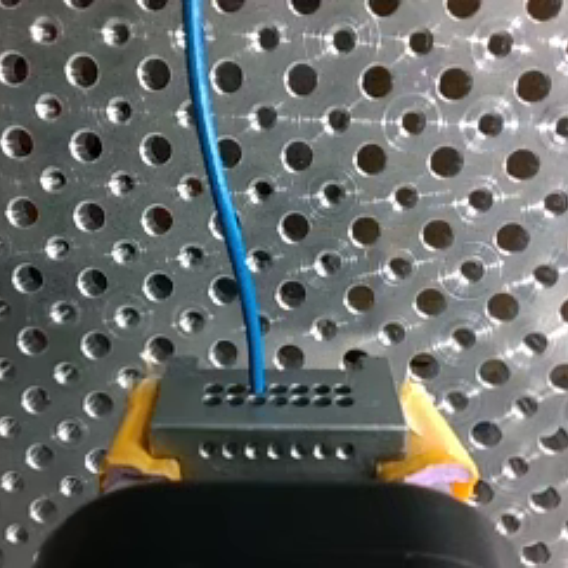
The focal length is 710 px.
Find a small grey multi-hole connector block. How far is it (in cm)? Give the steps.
Location: (315, 431)
Edges: (152, 420), (403, 420)
Size in the image = 403 - 152 = 251 px
Physical size ~ 4.1 cm
Depth = focal length * physical size / size in the image = 710 * 4.1 / 251 = 11.6 cm
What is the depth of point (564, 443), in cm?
21.7
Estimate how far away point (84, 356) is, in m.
0.223
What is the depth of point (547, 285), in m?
0.203
